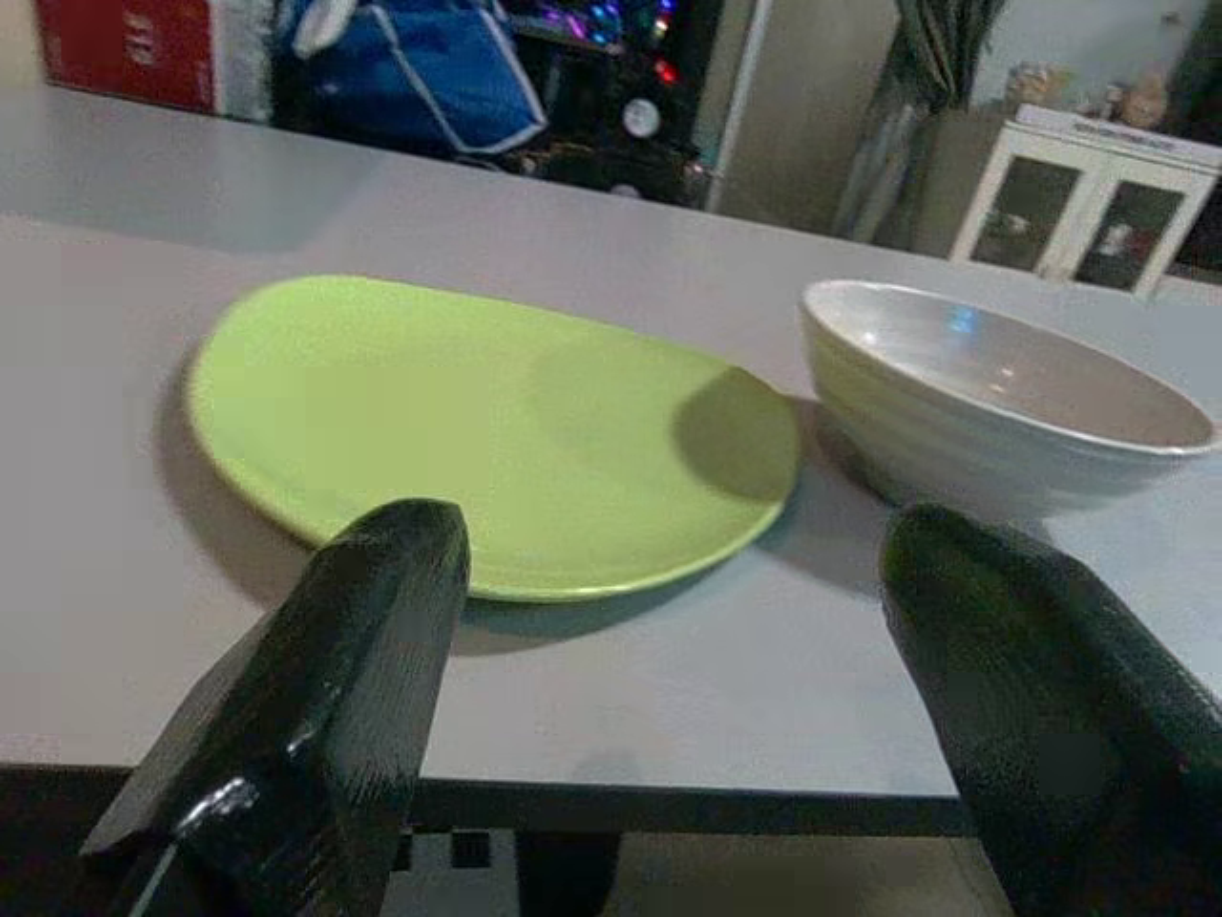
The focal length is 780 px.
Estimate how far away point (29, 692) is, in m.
0.158
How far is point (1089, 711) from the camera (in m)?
0.064
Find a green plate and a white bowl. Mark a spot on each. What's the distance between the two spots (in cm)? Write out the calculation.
Green plate: pixel (613, 459), depth ≈ 28.6 cm
White bowl: pixel (978, 411), depth ≈ 24.0 cm
Difference across the image ≈ 11.4 cm
Depth difference = 28.6 - 24.0 = 4.6 cm
Straight-line distance = √(difference across the image² + depth difference²) = √(11.4² + 4.6²) = 12.3 cm
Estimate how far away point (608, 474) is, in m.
0.276
